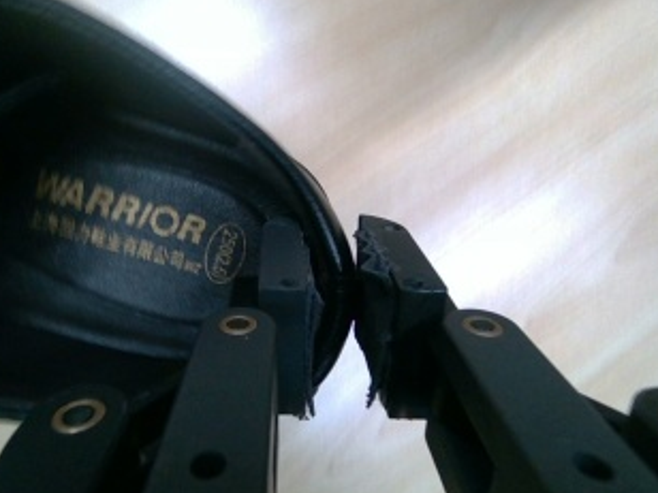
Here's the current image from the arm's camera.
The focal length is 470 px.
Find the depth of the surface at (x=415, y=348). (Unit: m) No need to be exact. Its depth is about 0.08 m.
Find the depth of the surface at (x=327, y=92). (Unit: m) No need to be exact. Its depth is about 0.19 m.
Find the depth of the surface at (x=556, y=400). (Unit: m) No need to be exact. Its depth is about 0.06 m.
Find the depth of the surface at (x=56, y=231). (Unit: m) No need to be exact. Its depth is about 0.16 m.
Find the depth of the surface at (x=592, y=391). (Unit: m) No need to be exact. Its depth is about 0.25 m.
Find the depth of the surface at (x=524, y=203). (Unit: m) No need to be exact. Its depth is about 0.23 m.
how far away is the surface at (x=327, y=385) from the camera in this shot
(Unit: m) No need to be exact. Maybe 0.21 m.
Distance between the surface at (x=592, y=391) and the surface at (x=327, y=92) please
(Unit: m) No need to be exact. Just about 0.20 m.
